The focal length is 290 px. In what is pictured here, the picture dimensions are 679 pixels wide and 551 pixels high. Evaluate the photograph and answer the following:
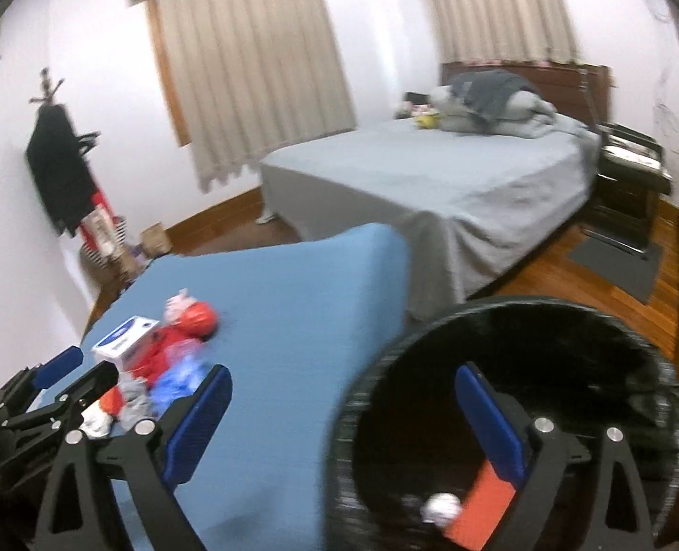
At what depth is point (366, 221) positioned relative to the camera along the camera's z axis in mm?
962

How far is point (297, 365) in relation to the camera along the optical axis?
29.3cm

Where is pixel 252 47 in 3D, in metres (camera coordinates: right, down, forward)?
(-0.742, -1.933, 1.793)

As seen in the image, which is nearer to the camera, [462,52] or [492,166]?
[492,166]

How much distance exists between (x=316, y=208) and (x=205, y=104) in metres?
1.546

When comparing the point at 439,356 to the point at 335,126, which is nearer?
the point at 439,356

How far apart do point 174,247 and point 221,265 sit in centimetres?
209.1

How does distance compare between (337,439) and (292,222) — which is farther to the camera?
(292,222)

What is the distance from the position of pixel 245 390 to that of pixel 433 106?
1.981 metres

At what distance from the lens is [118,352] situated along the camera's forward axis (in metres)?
0.259

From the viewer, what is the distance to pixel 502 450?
0.206 feet

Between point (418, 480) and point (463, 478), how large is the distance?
0.173 feet

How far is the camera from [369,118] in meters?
2.726

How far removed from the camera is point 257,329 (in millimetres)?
355

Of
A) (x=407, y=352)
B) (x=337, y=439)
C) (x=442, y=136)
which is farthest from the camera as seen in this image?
(x=442, y=136)

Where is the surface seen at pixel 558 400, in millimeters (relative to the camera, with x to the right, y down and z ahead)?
(261, 147, 247)

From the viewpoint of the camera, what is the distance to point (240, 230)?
6.995 feet

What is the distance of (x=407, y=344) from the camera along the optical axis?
0.266m

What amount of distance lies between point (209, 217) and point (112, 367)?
2.483m

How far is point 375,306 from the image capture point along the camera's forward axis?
367mm

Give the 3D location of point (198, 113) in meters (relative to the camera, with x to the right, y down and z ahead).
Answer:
(-1.139, -1.313, 1.868)

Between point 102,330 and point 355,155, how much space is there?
1.214 m

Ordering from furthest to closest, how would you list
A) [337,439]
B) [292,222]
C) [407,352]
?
1. [292,222]
2. [407,352]
3. [337,439]
